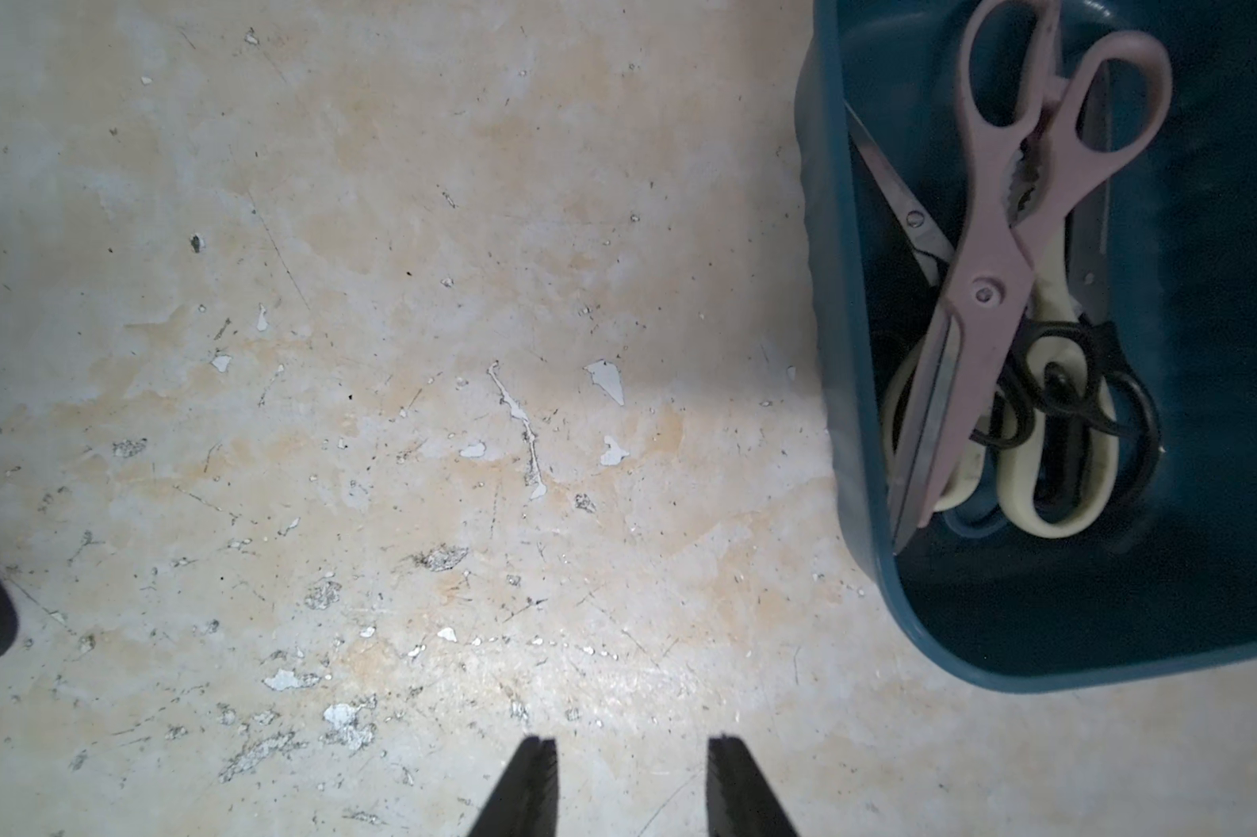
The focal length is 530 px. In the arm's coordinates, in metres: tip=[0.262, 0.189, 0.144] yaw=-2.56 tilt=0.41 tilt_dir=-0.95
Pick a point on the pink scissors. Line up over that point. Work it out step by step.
Pink scissors: pixel (988, 285)
Spot straight below the gripper: (627, 571)
Offset right in the image ~ 0.121 m
Offset up in the image ~ 0.104 m
Image right, in the arm's axes = (cos(yaw), sin(yaw)) = (cos(-2.56), sin(-2.56)) = (-0.836, -0.549)
Image up, in the arm's axes = (-sin(yaw), cos(yaw)) = (0.549, -0.836)
Move = offset right * image right + offset up * image up = 0.121 * (-0.836, -0.549) + 0.104 * (0.549, -0.836) = (-0.044, -0.153) m
New position = tip + move = (0.262, 0.189) + (-0.044, -0.153) = (0.218, 0.036) m
Length of the move = sqrt((-0.044)**2 + (-0.153)**2) = 0.159 m
Already lined up (within 0.02 m)? 0.159 >= 0.02, so no
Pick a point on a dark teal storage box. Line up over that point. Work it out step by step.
Dark teal storage box: pixel (1199, 582)
Spot straight below the gripper: (627, 571)
Offset right in the image ~ 0.208 m
Offset up in the image ~ 0.007 m, ignoring height (the point only appears below the landing spot because of the viewpoint)
Image right, in the arm's axes = (cos(yaw), sin(yaw)) = (cos(-2.56), sin(-2.56)) = (-0.836, -0.549)
Image up, in the arm's axes = (-sin(yaw), cos(yaw)) = (0.549, -0.836)
Move = offset right * image right + offset up * image up = 0.208 * (-0.836, -0.549) + 0.007 * (0.549, -0.836) = (-0.170, -0.120) m
New position = tip + move = (0.262, 0.189) + (-0.170, -0.120) = (0.092, 0.069) m
Length of the move = sqrt((-0.170)**2 + (-0.120)**2) = 0.208 m
Already lined up (within 0.02 m)? 0.208 >= 0.02, so no
